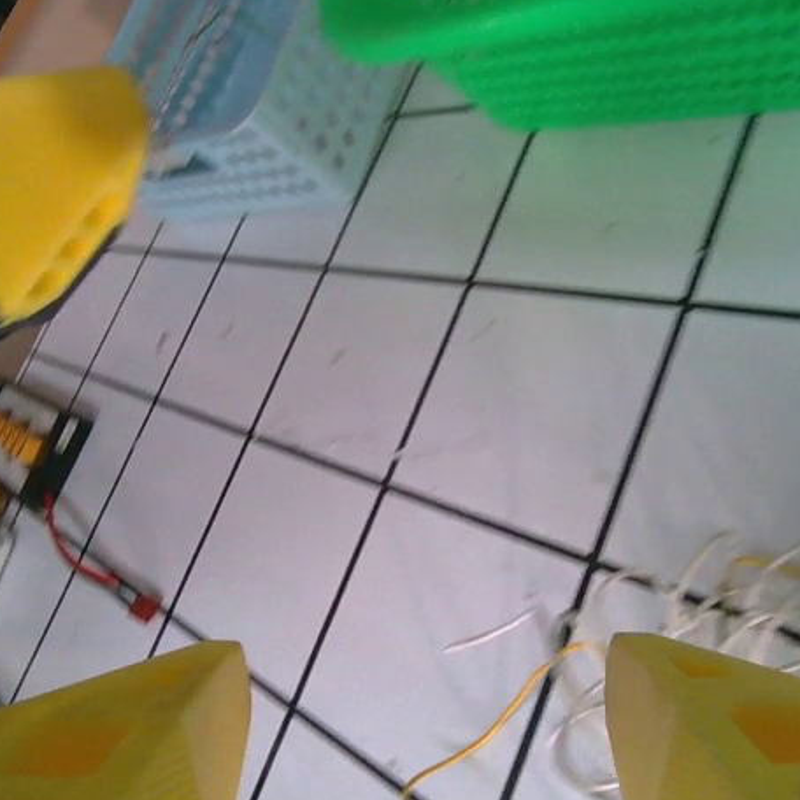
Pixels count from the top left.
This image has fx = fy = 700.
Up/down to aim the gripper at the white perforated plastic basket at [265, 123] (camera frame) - up
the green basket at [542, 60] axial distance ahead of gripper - 22.2 cm
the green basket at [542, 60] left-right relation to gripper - right
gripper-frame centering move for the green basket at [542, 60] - 4.7 cm right / 7.8 cm up
